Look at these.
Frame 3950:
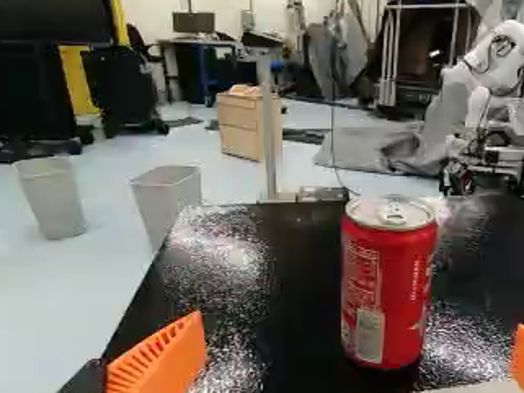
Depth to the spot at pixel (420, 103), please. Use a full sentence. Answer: In camera coordinates, the spot at pixel (420, 103) has a depth of 544 cm.
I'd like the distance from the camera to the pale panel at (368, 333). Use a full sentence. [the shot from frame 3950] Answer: Judging by eye, the pale panel at (368, 333) is 23 cm from the camera.
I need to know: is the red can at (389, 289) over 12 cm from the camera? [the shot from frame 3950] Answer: Yes.
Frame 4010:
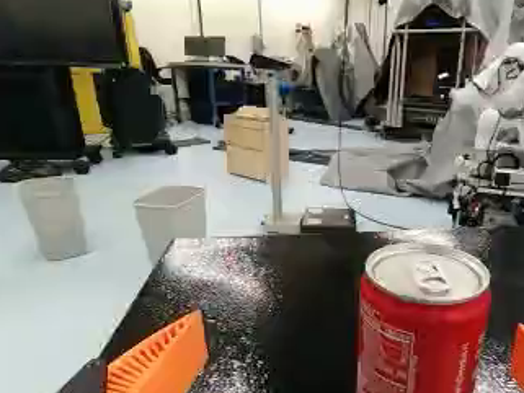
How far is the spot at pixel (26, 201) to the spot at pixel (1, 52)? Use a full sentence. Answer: Between the spot at pixel (26, 201) and the spot at pixel (1, 52), the distance is 197 cm.
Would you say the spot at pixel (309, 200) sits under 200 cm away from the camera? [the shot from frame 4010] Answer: No.
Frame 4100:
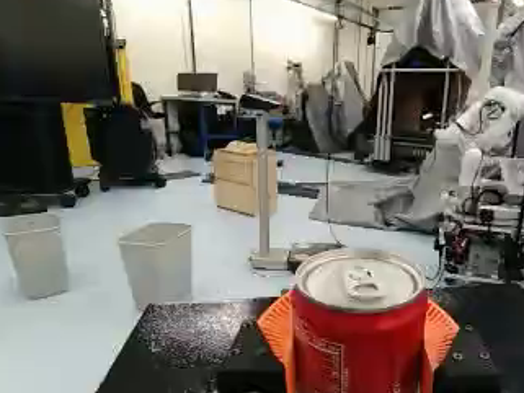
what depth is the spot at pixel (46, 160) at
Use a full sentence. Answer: From where the picture was taken, the spot at pixel (46, 160) is about 401 cm away.
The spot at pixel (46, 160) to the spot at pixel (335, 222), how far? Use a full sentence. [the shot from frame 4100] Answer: The vector from the spot at pixel (46, 160) to the spot at pixel (335, 222) has a length of 258 cm.
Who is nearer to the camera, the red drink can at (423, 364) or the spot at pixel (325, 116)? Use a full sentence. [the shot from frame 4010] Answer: Of the red drink can at (423, 364) and the spot at pixel (325, 116), the lower depth value goes to the red drink can at (423, 364).
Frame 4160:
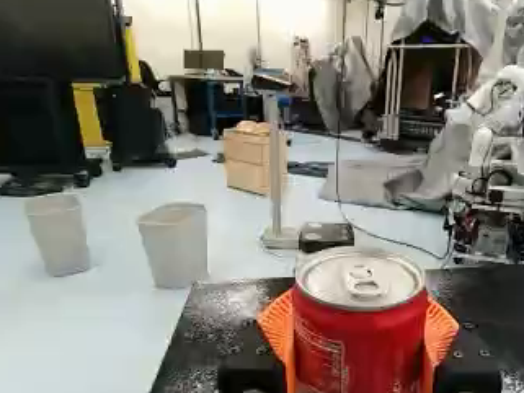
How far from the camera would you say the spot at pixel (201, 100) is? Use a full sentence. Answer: The range from the camera to the spot at pixel (201, 100) is 715 cm.
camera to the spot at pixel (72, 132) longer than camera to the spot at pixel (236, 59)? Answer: No.
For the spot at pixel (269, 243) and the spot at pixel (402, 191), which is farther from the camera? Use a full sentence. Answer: Of the spot at pixel (269, 243) and the spot at pixel (402, 191), the camera is farther from the spot at pixel (402, 191).
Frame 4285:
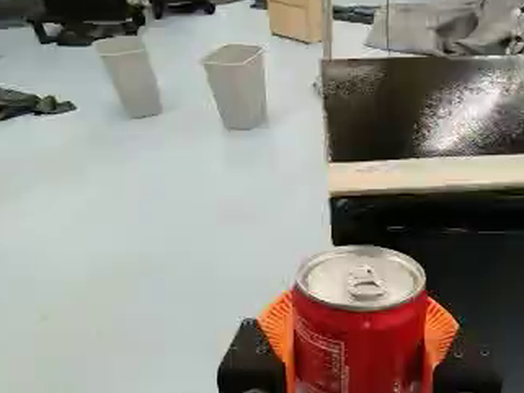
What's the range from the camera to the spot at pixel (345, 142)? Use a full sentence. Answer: The spot at pixel (345, 142) appears at a camera distance of 44 cm.
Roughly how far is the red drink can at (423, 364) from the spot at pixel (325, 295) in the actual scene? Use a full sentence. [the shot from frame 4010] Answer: As the crow flies, the red drink can at (423, 364) to the spot at pixel (325, 295) is 20 cm.
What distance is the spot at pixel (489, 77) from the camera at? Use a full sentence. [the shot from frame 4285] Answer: The photo places the spot at pixel (489, 77) at a depth of 55 cm.
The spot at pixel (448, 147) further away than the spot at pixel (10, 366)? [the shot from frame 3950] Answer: Yes.
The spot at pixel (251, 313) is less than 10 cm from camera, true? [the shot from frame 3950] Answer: No.
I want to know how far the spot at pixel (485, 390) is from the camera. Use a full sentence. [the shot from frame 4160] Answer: The z-distance from the camera to the spot at pixel (485, 390) is 11 cm.
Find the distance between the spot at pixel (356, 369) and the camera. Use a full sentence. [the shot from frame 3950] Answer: Along the camera's viewing axis, the spot at pixel (356, 369) is 25 cm out.
